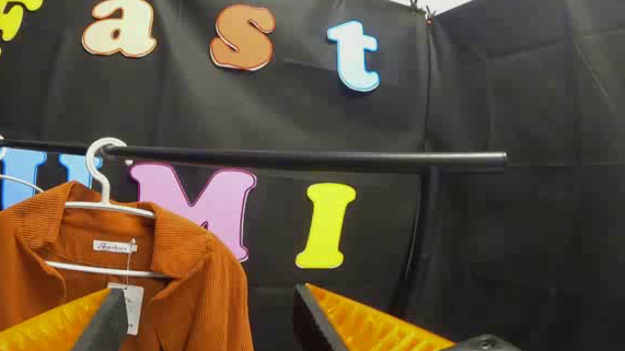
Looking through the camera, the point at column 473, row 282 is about 1.063 m away.
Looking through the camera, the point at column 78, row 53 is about 0.802 m away.
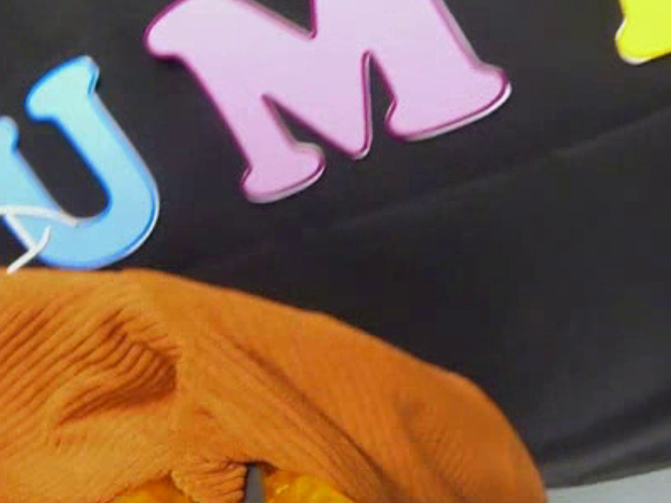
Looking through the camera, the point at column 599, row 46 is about 0.533 m away.
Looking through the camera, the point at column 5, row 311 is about 0.120 m away.
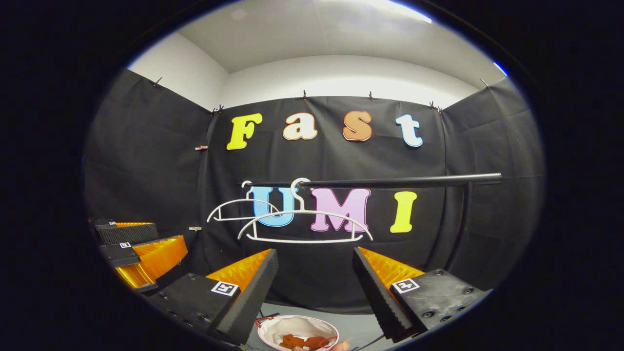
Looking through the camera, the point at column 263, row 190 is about 0.980 m away.
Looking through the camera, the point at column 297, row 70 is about 1.228 m away.
